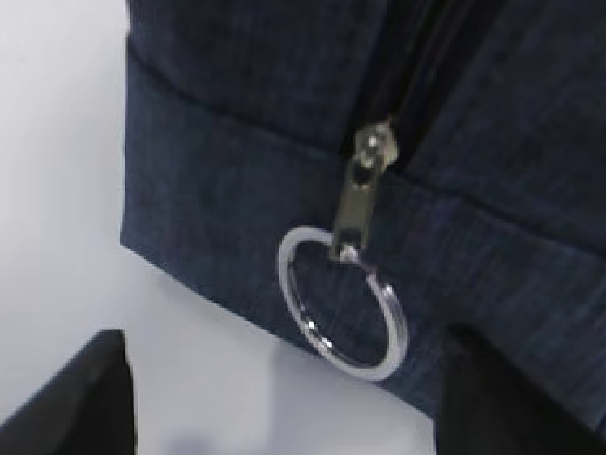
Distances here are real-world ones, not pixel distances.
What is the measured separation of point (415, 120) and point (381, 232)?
2.5 cm

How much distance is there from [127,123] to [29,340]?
0.087 m

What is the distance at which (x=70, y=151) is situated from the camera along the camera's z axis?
9.39 inches

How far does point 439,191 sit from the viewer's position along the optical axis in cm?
11.8

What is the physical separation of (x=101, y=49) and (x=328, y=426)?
0.145 meters

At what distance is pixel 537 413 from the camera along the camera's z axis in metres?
0.092

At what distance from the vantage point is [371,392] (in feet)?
0.657

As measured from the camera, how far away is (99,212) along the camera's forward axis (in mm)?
227

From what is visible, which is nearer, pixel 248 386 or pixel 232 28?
pixel 232 28

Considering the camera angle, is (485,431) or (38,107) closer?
(485,431)

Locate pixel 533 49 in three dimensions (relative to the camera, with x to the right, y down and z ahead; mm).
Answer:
(26, -20, 91)

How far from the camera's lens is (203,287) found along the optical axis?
0.587 feet

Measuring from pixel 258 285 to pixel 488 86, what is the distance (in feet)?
0.252

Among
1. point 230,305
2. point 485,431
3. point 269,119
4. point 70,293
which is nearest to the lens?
point 485,431

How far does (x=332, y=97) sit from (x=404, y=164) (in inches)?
0.58

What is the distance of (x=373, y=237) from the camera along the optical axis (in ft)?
0.432

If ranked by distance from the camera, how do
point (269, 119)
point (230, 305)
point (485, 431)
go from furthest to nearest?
point (230, 305) → point (269, 119) → point (485, 431)

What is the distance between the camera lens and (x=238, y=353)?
0.205 m

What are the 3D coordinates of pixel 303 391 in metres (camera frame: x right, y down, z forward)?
(0.000, 0.041, 0.200)

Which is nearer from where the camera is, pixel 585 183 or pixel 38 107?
pixel 585 183

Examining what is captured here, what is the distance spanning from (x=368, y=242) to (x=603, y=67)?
0.173 feet

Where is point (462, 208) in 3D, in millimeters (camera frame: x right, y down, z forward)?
(24, -3, 119)

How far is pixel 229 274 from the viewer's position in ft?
0.544
